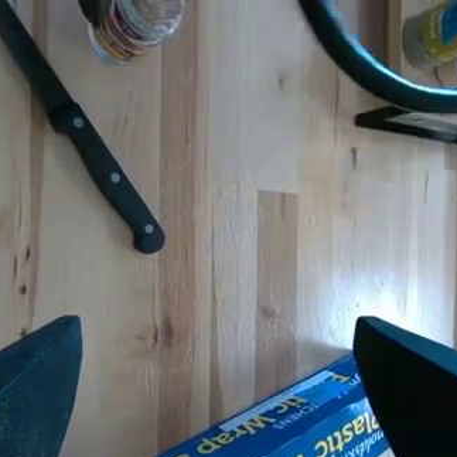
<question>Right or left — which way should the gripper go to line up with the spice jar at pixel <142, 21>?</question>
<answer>Left</answer>
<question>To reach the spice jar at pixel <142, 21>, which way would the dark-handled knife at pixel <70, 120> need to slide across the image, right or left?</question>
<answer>Right</answer>
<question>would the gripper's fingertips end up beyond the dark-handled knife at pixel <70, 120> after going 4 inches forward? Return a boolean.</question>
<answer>False</answer>
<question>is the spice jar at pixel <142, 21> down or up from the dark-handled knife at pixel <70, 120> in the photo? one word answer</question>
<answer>Up</answer>
